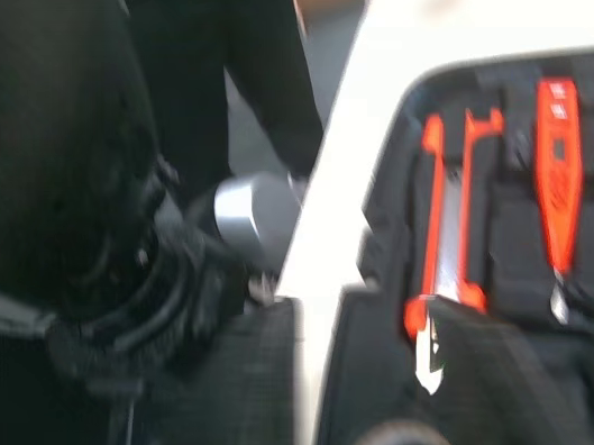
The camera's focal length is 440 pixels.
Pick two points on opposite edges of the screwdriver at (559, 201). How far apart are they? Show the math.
Physical span ~ 1.5 cm
Endpoints: (539, 201), (579, 201)
Apparent span = 579 - 539 = 40 px
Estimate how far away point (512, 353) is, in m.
0.069
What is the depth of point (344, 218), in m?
0.223
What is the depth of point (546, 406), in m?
0.062
